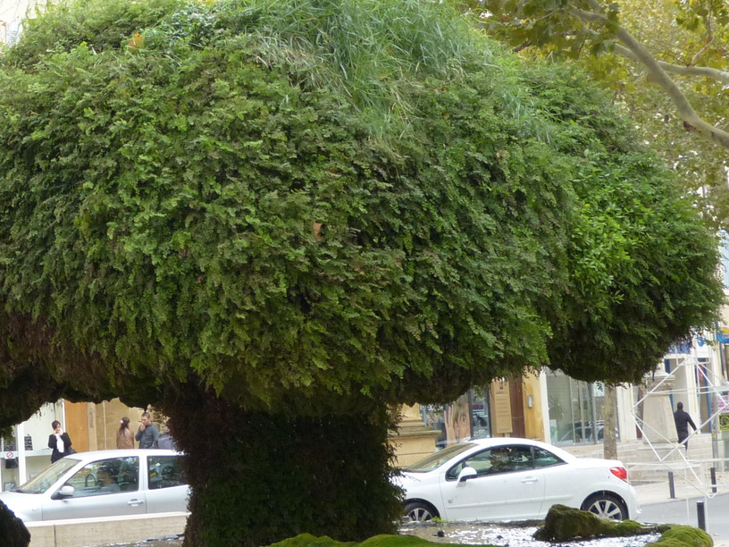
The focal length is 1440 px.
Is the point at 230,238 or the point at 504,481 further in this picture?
the point at 504,481

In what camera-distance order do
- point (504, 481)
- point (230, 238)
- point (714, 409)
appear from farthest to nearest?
1. point (714, 409)
2. point (504, 481)
3. point (230, 238)

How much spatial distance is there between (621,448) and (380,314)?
3442 cm

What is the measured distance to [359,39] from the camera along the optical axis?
8098 mm

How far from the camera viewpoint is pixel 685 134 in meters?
26.8

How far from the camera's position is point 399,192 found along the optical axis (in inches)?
306

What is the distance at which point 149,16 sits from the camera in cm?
845

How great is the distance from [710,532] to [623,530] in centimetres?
1041

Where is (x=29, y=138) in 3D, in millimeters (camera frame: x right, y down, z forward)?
(-1854, -751, 7828)

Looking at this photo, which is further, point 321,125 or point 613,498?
point 613,498

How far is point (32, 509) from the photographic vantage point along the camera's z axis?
16615 mm

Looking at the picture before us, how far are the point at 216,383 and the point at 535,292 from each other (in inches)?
75.7

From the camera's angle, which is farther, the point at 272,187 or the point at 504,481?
the point at 504,481

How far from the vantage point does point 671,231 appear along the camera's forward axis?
381 inches

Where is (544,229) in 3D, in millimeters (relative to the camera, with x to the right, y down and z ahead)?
(1036, -259, 8489)

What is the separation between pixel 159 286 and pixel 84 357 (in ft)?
2.63

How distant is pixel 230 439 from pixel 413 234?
232 cm

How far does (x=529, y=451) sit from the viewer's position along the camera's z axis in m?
18.9

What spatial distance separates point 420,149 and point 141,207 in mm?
1572

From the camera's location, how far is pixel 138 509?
17.2 meters

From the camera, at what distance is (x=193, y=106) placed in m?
7.68

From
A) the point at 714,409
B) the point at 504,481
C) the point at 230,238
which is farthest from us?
the point at 714,409

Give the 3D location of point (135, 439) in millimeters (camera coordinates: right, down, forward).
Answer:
(-4651, 3374, 28981)
